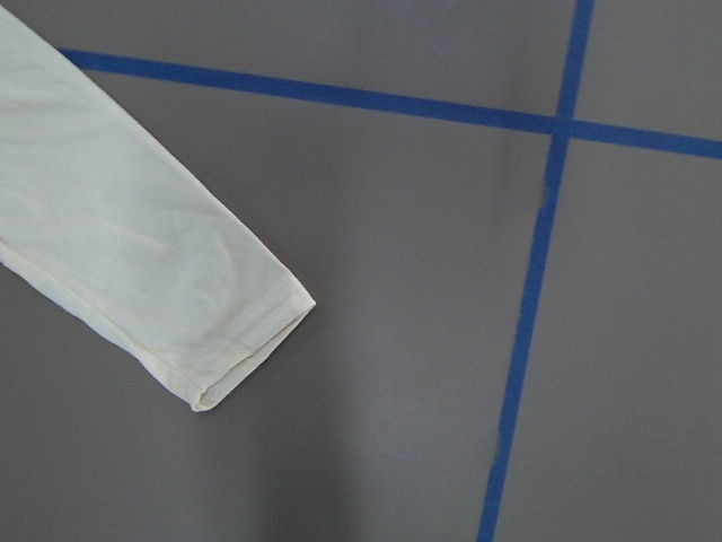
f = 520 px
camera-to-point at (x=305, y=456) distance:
12.7 inches
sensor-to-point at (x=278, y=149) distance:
11.9 inches
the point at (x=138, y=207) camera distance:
12.1 inches
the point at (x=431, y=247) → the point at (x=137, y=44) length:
8.1 inches
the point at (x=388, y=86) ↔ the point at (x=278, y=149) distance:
2.9 inches
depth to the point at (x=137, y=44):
11.7 inches
